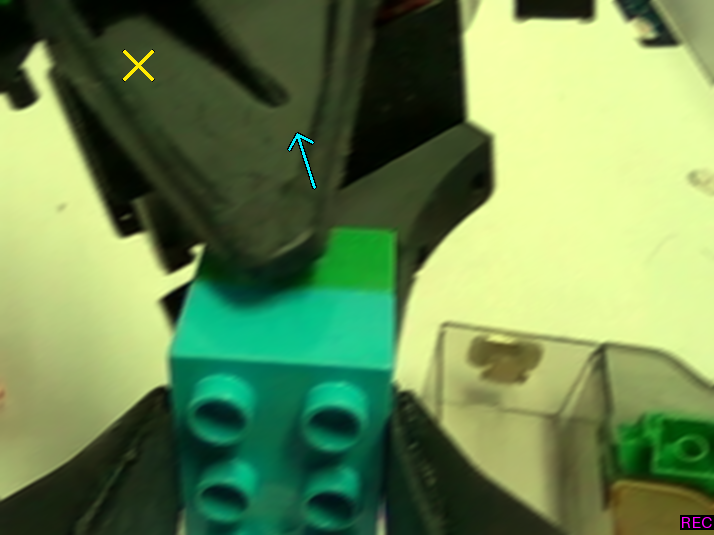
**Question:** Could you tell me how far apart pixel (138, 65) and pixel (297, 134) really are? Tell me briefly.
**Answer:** About 3.5 centimeters.

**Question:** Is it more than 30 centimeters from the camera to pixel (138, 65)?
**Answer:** No.

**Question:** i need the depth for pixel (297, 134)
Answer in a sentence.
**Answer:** The camera is 14.5 centimeters from pixel (297, 134).

